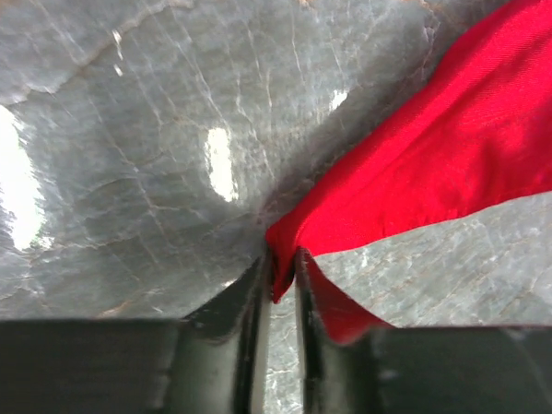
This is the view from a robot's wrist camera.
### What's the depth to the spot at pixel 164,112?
~12.1 cm

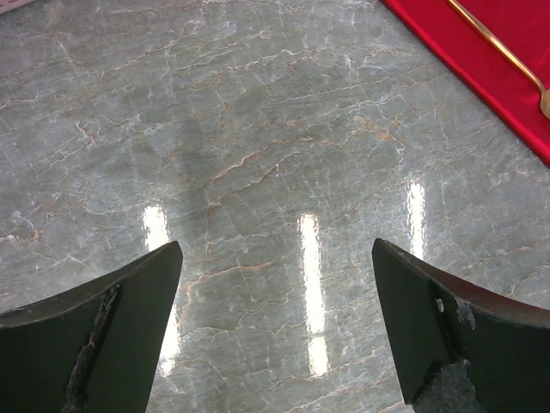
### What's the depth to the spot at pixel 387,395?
~34.9 cm

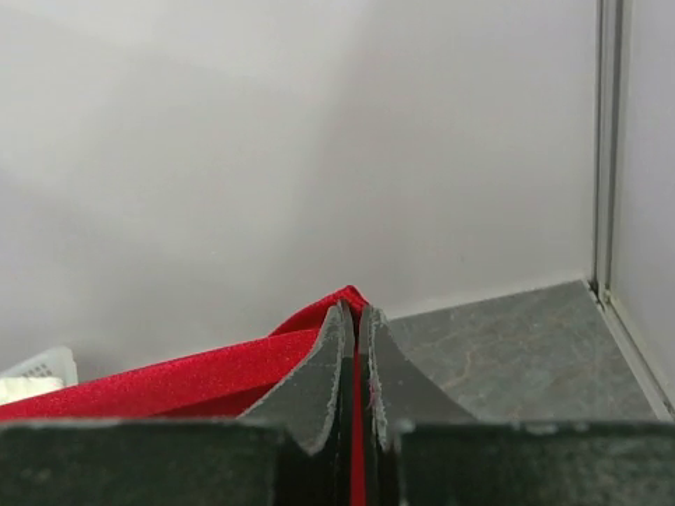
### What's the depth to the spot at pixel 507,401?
~73.2 cm

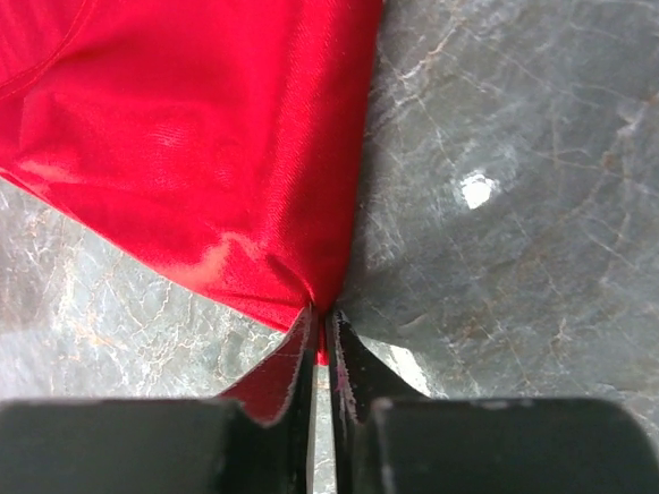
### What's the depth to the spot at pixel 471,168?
~10.9 cm

